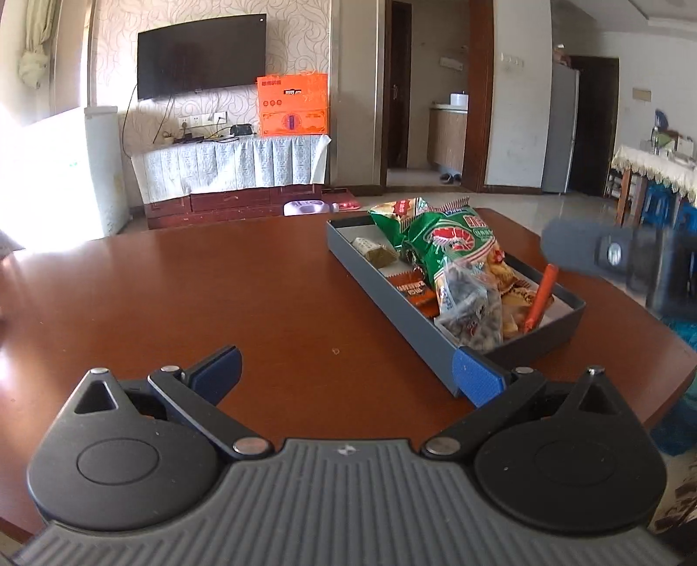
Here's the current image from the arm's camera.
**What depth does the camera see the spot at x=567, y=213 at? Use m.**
2.47

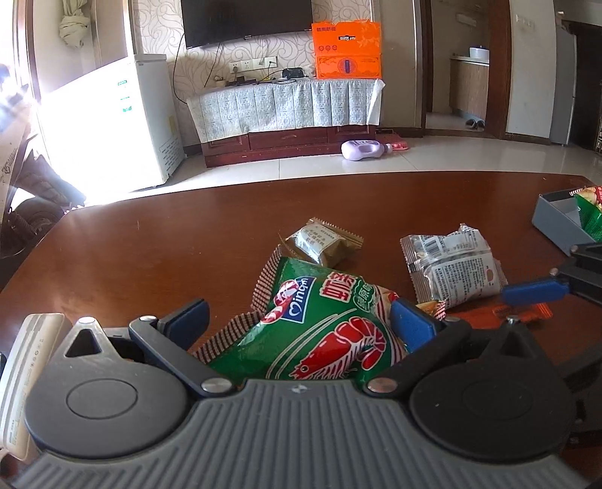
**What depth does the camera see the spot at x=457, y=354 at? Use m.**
0.08

